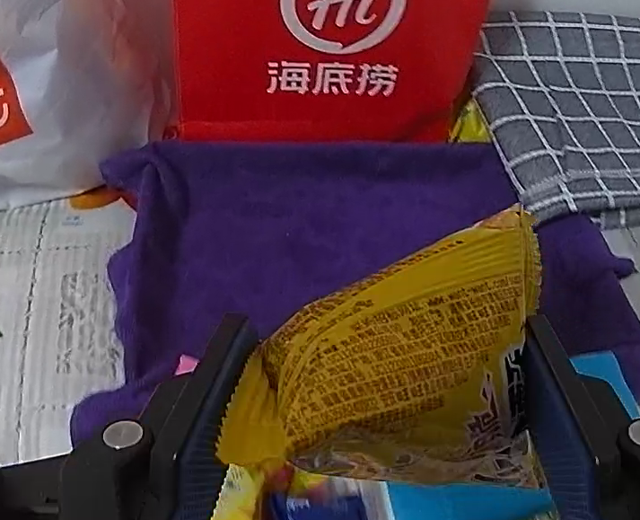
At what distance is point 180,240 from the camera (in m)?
0.382

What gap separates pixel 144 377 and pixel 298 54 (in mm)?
234

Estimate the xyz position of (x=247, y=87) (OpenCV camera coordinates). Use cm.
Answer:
(-5.4, -12.2, 38.2)

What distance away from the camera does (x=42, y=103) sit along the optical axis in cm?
31.4

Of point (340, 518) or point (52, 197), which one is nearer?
point (340, 518)

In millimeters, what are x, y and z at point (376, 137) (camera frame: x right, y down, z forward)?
(45, -97, 433)

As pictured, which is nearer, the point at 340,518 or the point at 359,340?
the point at 359,340

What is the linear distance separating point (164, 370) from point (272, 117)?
0.678 ft

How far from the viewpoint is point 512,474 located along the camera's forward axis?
11.3 cm

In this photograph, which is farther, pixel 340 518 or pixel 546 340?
pixel 340 518

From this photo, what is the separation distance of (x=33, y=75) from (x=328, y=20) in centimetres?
19.8

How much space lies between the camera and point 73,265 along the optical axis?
0.360 m

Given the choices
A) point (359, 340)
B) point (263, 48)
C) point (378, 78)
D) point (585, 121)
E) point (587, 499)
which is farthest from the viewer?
point (585, 121)

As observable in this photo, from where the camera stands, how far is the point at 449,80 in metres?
0.401

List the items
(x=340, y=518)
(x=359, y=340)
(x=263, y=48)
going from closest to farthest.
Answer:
(x=359, y=340), (x=340, y=518), (x=263, y=48)

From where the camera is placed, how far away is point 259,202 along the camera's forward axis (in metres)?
0.412

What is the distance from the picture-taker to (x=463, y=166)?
441 mm

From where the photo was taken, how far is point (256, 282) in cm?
36.9

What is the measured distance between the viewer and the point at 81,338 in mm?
327

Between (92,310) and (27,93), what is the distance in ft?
0.473

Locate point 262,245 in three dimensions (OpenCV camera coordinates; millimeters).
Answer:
(-41, -10, 390)

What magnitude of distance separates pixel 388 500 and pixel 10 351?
0.245 metres

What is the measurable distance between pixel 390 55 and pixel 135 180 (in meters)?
0.205
